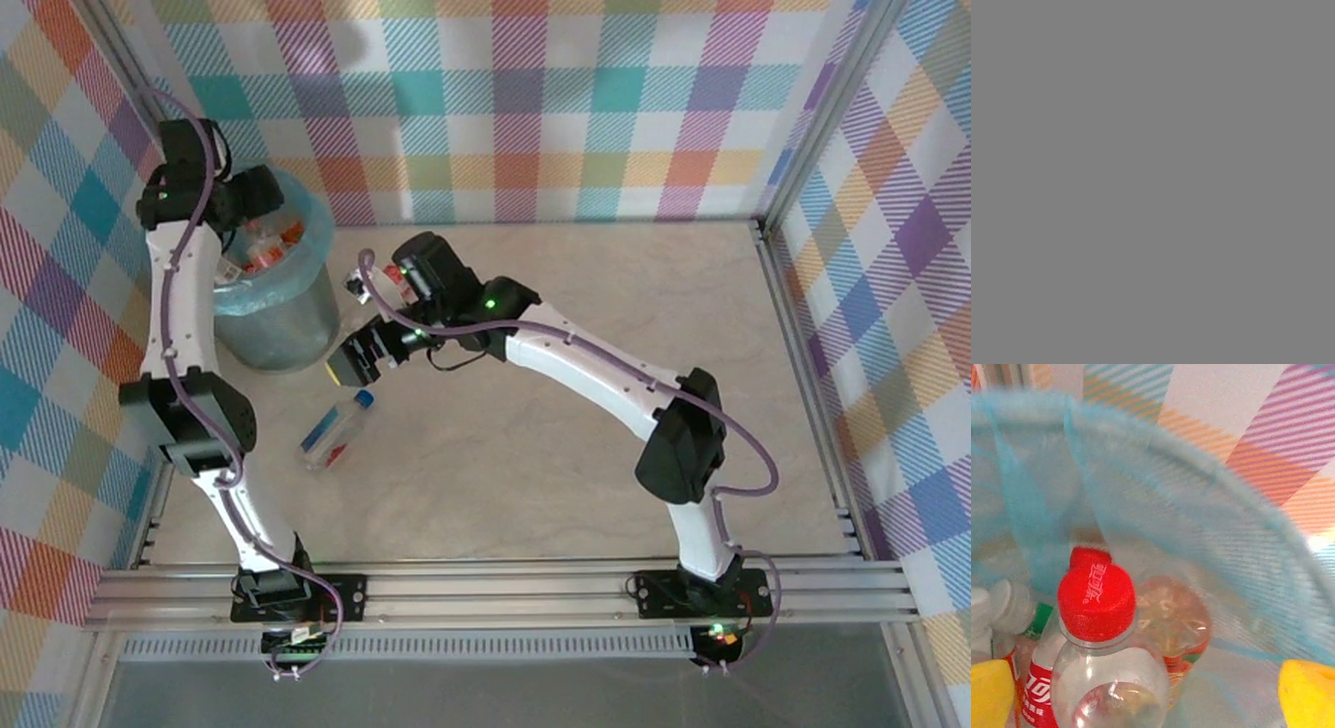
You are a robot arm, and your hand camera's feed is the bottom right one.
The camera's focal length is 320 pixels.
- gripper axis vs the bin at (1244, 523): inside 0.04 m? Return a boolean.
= False
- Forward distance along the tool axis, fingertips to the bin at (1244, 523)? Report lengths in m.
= 0.080
